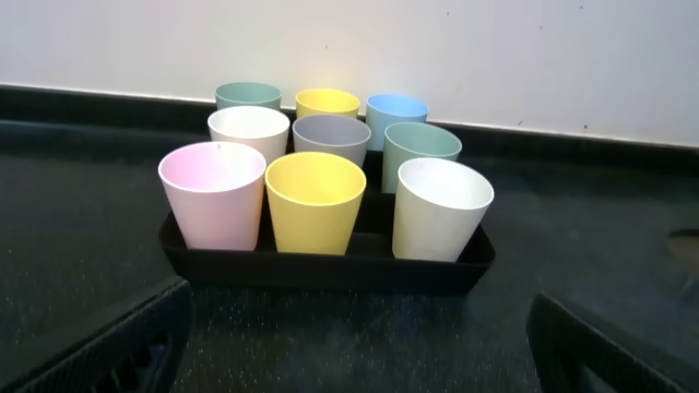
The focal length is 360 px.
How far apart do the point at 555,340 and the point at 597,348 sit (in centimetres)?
1.4

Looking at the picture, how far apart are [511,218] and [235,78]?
408mm

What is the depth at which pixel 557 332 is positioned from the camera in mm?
76

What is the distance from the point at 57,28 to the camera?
45.1 cm

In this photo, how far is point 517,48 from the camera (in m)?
0.47

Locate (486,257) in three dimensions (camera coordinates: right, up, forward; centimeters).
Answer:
(12.2, -5.0, 29.8)

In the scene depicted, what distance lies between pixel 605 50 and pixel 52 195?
69.8 centimetres

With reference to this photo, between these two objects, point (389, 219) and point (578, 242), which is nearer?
point (389, 219)

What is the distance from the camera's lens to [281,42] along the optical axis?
0.46 meters

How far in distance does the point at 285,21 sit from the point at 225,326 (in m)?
0.37

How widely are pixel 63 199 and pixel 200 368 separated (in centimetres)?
26.3

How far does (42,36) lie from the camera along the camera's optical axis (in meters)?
0.46

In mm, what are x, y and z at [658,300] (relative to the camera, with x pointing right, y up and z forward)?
(302, -99, 335)

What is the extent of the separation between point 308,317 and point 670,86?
604mm

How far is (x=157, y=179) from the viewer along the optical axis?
0.42 m

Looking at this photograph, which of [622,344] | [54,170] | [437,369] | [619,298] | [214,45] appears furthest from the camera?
[214,45]

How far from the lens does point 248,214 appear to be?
0.911 ft

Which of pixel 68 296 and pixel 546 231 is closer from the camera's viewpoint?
pixel 68 296

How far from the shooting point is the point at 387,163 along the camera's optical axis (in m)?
0.37

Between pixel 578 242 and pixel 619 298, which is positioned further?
pixel 578 242

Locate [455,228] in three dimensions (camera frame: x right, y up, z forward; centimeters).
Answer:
(8.7, -2.4, 27.0)

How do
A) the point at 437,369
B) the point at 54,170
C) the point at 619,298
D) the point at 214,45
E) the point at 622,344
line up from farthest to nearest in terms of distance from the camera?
the point at 214,45, the point at 54,170, the point at 619,298, the point at 437,369, the point at 622,344

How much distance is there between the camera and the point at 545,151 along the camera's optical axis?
541 millimetres
